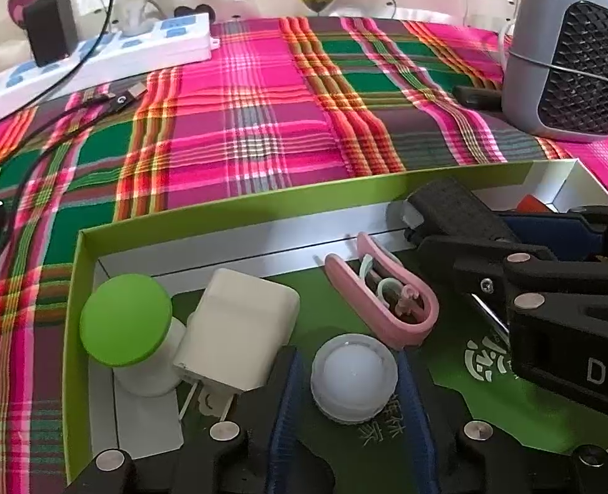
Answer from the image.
<question>For the round white plastic cap seen at 355,376 and the green-rimmed cardboard tray seen at 247,215, whose distance to the camera is larger?</question>
<answer>The green-rimmed cardboard tray, it's more distant.</answer>
<question>Estimate depth: the spot at pixel 317,129. Give it in m.</question>
<answer>It's about 0.222 meters away.</answer>
<question>What depth does the camera see the spot at pixel 304,257 at? Give it in m.</question>
<answer>The spot at pixel 304,257 sits about 0.161 meters away.</answer>
<question>What's the length of the vector from the round white plastic cap seen at 355,376 to the green-rimmed cardboard tray seen at 247,215? Give it in m.</question>
<answer>approx 0.070 meters</answer>
<question>Depth estimate for the spot at pixel 296,50, please. Give it in m.</question>
<answer>0.311 meters from the camera.</answer>
<question>Give me the range from the camera to the spot at pixel 362,297. Give it in m.</question>
<answer>Its depth is about 0.135 meters.</answer>
<question>How long would a straight line from the spot at pixel 423,187 to the spot at pixel 317,129 be? Give it in m.</question>
<answer>roughly 0.099 meters</answer>
<question>Tell me: the spot at pixel 246,424 or the spot at pixel 461,323, which is nearer the camera?</question>
<answer>The spot at pixel 246,424, by the look of it.</answer>
